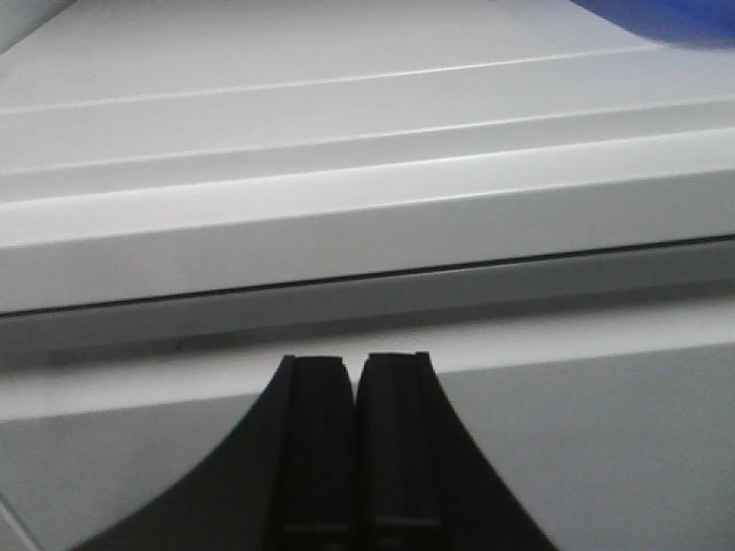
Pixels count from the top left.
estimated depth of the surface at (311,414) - 9 centimetres
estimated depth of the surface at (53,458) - 21 centimetres
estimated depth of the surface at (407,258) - 17 centimetres
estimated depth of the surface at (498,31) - 26 centimetres
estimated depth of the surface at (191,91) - 23 centimetres
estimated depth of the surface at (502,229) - 17 centimetres
